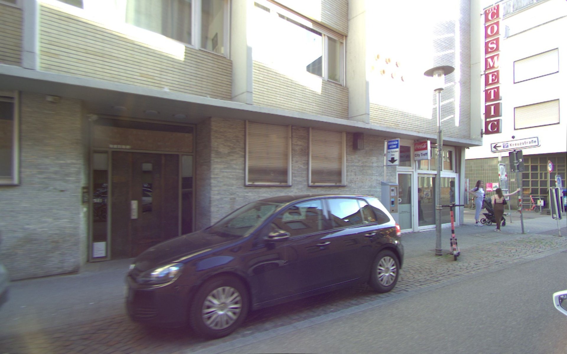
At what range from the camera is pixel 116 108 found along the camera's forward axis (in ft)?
20.3

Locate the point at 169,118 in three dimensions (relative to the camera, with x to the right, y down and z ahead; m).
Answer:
(-2.74, -1.39, 6.88)

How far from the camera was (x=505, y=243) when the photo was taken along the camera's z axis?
7917mm

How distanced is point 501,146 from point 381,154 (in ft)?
16.9

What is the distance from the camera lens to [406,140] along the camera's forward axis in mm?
9896

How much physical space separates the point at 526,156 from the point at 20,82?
26.0 metres

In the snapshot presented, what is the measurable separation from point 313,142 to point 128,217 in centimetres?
493

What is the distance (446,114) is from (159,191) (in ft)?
33.8

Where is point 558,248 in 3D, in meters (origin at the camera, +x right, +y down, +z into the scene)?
(6.70, 1.64, 7.14)

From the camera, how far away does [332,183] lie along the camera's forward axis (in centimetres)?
834

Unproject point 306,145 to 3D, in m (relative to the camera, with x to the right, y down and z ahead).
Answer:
(0.55, -0.87, 7.90)

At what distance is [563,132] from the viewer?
17879mm

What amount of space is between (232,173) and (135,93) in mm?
2606

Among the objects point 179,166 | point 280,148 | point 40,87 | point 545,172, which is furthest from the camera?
point 545,172

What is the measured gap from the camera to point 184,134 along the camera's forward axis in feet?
26.4

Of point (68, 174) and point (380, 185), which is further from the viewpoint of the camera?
point (380, 185)

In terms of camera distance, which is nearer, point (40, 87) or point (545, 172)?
point (40, 87)

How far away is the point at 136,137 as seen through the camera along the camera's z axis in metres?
11.5

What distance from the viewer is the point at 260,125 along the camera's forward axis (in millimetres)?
7371

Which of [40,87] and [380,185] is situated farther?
[380,185]

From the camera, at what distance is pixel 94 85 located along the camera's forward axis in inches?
189

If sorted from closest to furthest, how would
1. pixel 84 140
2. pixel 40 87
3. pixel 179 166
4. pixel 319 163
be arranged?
pixel 40 87 → pixel 84 140 → pixel 179 166 → pixel 319 163

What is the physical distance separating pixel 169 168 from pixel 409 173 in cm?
768
